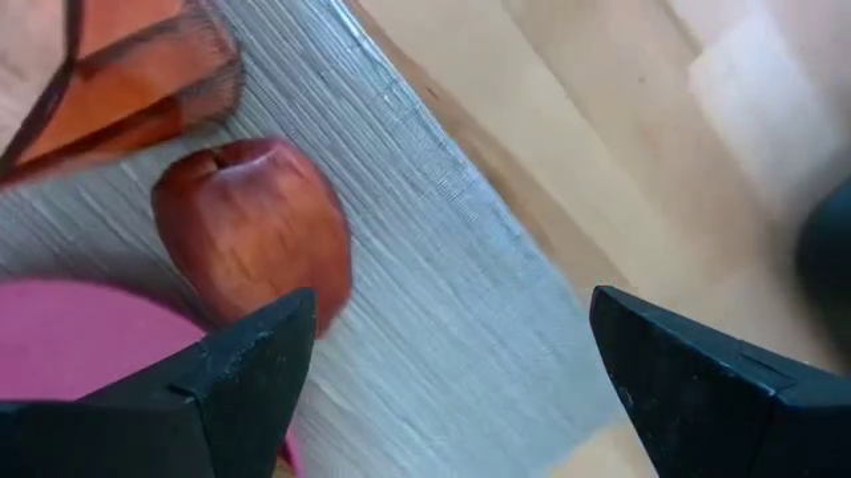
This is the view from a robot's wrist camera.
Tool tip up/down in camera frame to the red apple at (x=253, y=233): up
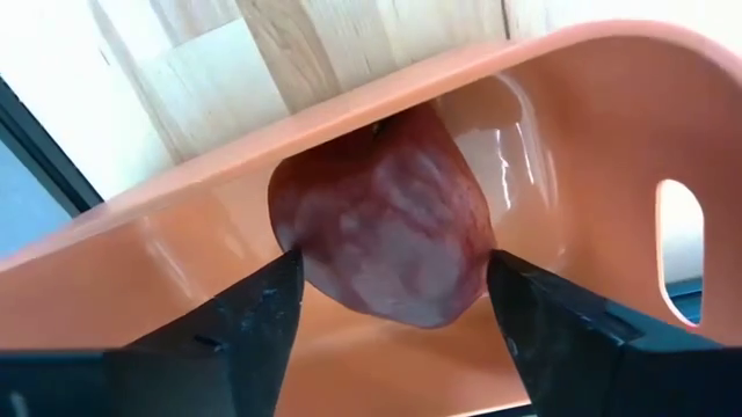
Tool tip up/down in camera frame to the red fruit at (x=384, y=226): up
